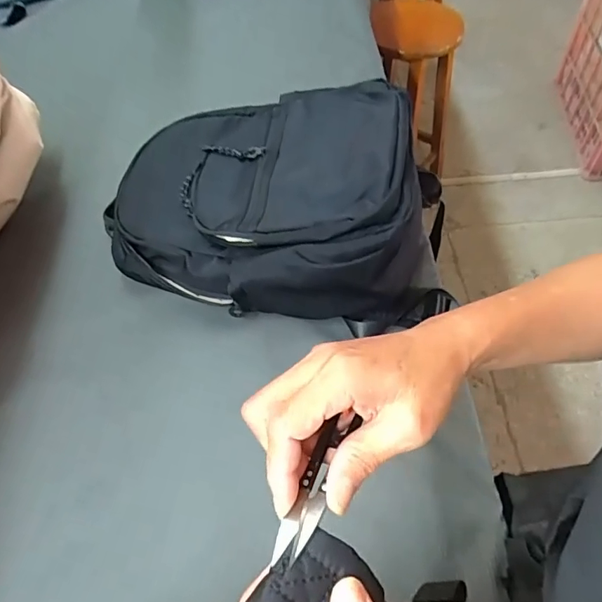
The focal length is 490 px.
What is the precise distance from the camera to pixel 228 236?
513 millimetres

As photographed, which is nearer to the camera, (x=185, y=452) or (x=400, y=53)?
(x=185, y=452)

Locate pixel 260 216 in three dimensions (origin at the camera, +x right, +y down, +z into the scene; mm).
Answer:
(-44, -92, 520)

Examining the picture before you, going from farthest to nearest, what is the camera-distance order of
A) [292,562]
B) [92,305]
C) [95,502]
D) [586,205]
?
[586,205]
[92,305]
[95,502]
[292,562]

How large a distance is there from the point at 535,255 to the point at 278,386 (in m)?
1.568

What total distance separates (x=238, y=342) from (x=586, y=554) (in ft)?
1.218

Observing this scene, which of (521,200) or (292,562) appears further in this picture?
(521,200)

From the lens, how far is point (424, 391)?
23.3 centimetres

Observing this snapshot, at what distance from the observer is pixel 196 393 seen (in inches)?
20.59

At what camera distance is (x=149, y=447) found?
50.7 cm

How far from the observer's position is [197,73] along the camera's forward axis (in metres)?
1.138

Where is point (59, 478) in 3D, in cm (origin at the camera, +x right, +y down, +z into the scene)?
(-23.3, 17.0, 48.4)

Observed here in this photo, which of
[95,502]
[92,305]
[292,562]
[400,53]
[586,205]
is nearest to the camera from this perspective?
[292,562]

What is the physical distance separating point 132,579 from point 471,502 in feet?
1.043

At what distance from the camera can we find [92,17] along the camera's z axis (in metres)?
1.151

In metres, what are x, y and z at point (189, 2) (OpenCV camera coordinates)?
(-0.257, -0.690, 1.089)

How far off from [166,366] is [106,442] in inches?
3.64

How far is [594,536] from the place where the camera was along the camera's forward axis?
0.228 metres

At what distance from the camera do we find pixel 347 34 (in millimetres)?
946

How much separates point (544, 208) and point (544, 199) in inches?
1.51

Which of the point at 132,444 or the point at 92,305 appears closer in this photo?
the point at 132,444

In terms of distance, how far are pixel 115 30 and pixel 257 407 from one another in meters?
1.242

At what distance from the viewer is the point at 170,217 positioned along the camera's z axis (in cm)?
56.9
